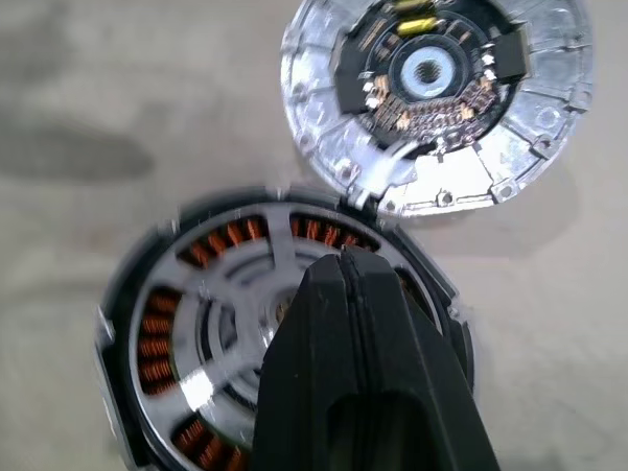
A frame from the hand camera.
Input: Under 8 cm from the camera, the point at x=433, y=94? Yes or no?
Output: No.
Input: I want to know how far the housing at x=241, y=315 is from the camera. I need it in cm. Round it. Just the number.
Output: 11
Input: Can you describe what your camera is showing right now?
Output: I'm looking down at a greyish surface with what look like two parts of an electric motor on it. One has orange-brown wire coils set around a metal frame, and the other is a silvery metal piece with electronic components in its middle. My dark gripper reaches in from the bottom, in front of the part with the coils.
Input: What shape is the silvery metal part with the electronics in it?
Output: It's round, like a disc.
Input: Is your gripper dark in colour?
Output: Yes, it's black.
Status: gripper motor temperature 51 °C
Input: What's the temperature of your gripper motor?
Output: My gripper motor is at 51 °C.
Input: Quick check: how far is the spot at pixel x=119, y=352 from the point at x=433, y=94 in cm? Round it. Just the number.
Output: 12
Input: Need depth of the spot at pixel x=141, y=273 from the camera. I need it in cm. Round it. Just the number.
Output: 11
